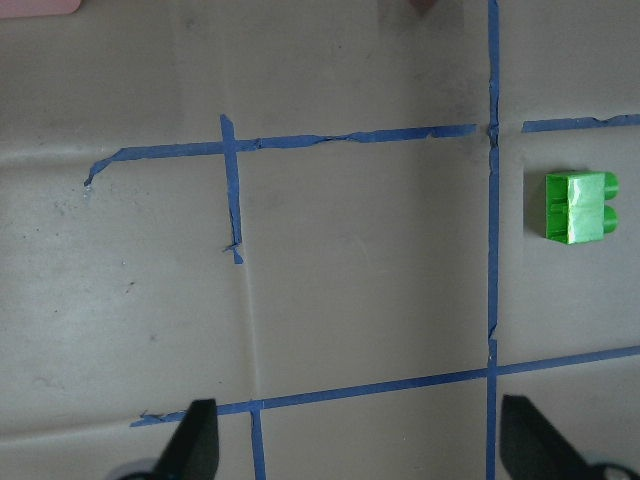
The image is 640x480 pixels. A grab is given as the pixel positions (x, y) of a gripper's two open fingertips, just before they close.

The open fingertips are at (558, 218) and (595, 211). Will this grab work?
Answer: No

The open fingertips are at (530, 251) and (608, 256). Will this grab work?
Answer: No

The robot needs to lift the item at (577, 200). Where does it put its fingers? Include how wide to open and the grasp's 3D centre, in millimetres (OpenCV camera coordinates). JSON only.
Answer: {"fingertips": [[538, 208], [613, 202]], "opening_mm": 79, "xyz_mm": [242, -33, 441]}

